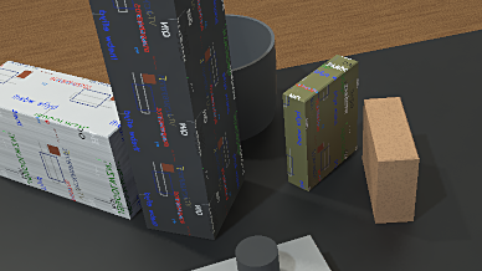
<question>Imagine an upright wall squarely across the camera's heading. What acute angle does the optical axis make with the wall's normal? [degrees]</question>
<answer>36°</answer>
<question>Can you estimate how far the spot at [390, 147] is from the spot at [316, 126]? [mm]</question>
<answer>53mm</answer>
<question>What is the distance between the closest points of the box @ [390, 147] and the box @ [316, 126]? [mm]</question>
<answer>10mm</answer>
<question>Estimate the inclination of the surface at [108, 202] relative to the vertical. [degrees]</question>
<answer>0°</answer>
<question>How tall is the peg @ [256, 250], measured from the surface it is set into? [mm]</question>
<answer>20mm</answer>
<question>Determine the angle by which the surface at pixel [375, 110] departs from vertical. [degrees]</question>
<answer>90°</answer>
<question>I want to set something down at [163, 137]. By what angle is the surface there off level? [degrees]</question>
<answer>90°</answer>
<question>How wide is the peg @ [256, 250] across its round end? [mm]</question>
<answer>23mm</answer>
